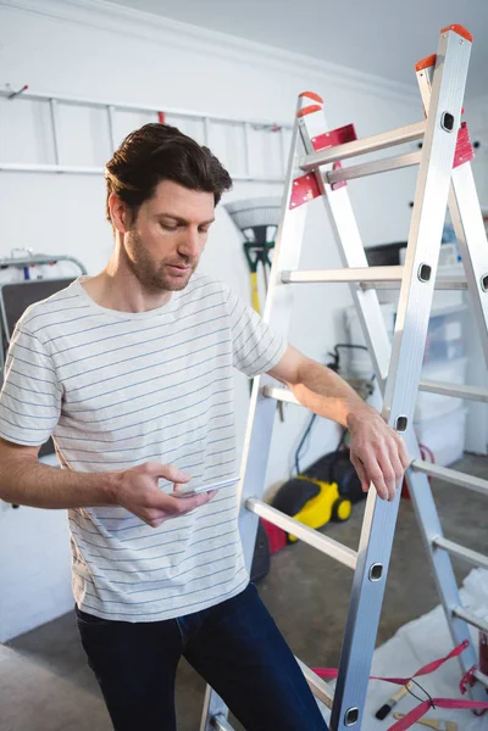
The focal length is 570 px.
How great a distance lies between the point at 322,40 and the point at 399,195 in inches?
59.0

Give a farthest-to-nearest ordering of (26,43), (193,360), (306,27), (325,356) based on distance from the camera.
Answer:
(325,356) > (306,27) > (26,43) > (193,360)

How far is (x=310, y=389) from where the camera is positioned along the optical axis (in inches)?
53.8

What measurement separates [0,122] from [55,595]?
206cm

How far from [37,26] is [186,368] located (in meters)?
1.87

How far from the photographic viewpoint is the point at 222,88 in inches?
119

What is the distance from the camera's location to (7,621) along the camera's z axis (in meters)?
2.49

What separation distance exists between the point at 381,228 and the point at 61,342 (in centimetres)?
346

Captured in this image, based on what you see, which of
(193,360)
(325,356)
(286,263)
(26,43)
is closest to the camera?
(193,360)

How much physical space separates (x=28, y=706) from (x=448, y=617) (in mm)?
1547

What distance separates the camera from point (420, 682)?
6.61 feet

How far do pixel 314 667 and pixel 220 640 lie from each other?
3.91 feet

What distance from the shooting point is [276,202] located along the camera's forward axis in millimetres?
3025

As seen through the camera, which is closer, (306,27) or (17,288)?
(17,288)

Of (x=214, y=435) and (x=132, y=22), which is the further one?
(x=132, y=22)

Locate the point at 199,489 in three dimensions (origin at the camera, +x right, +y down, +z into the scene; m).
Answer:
(-0.08, 0.22, 1.00)

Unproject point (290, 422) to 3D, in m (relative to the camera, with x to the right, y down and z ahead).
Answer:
(0.30, 0.36, 3.62)

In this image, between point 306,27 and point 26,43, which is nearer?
point 26,43

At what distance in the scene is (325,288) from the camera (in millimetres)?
3791

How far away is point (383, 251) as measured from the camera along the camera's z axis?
12.8 feet

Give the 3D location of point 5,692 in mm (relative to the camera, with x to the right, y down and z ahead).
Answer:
(-913, 1253, 2188)

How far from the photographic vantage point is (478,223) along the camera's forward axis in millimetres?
1337

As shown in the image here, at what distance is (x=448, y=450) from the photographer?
13.3 ft
